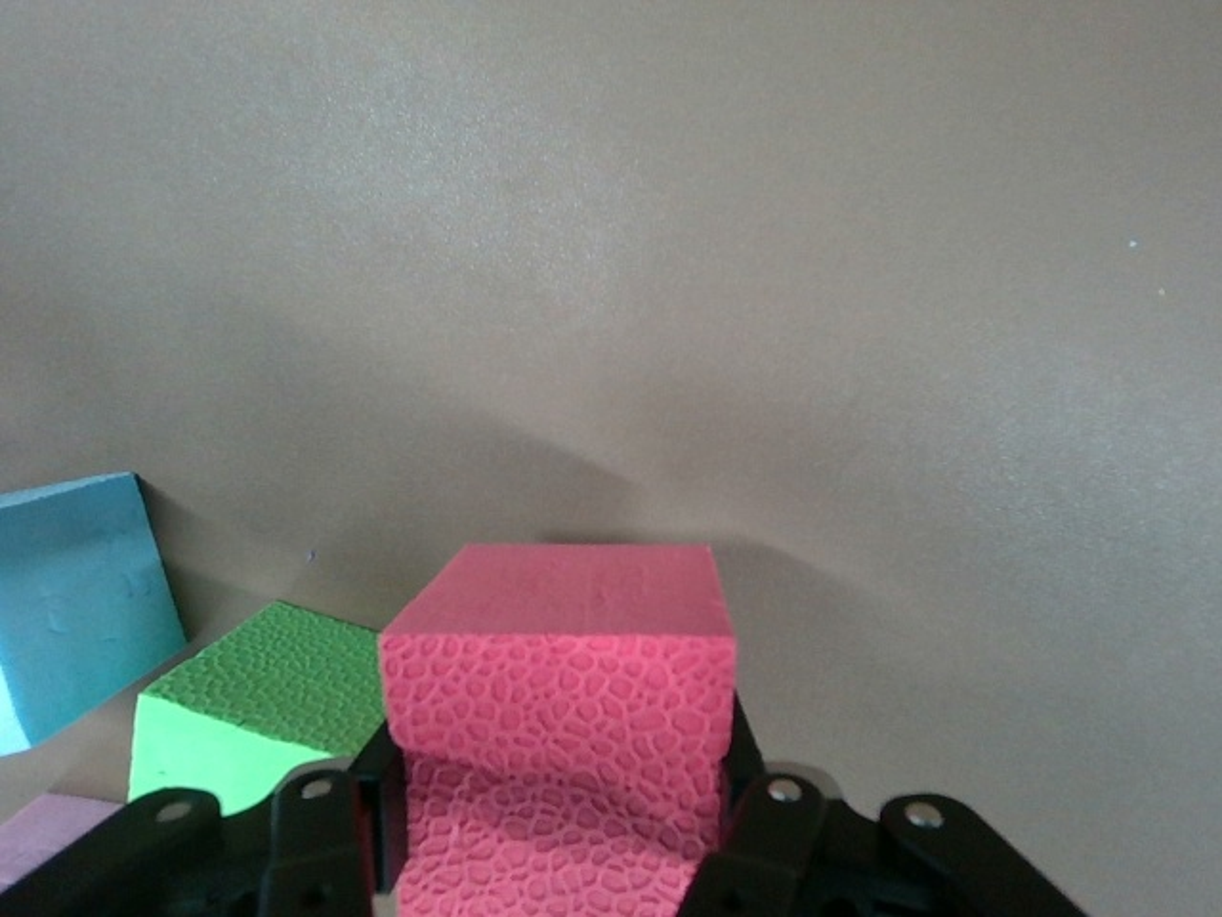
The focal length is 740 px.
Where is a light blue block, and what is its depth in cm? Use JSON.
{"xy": [90, 625], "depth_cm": 20.5}
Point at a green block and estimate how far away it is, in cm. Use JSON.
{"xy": [281, 696], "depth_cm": 19.1}
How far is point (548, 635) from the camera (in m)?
0.126
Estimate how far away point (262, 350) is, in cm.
21.5
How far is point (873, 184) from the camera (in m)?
0.189
